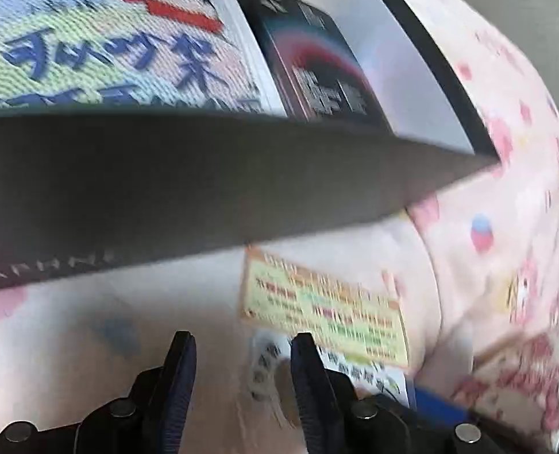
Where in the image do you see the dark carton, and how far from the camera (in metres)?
317,62, 0.22 metres

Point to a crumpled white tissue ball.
not in this picture

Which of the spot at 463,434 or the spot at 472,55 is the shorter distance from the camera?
the spot at 463,434

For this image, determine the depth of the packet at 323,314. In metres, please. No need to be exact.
about 0.20 metres

